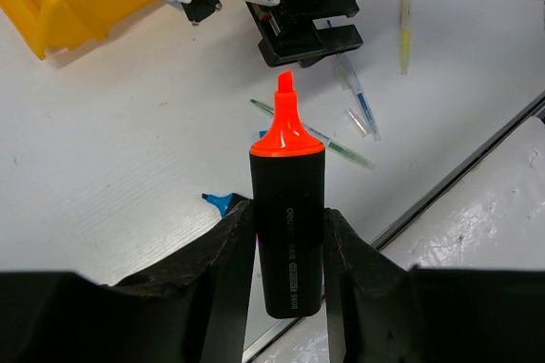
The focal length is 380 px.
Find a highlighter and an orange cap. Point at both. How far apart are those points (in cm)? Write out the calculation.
Highlighter: at (288, 158), depth: about 12.7 cm
Orange cap: at (286, 139), depth: about 12.9 cm
Gap in the image plane: about 0.7 cm
Depth gap = 12.9 - 12.7 = 0.2 cm
Straight-line distance = sqrt(gap in the image plane^2 + depth gap^2) = sqrt(0.7^2 + 0.2^2) = 0.7 cm
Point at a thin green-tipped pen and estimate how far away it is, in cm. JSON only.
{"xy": [349, 154], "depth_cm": 39.2}
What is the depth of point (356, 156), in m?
0.39
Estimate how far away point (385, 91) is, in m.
0.41
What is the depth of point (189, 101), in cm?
37.9
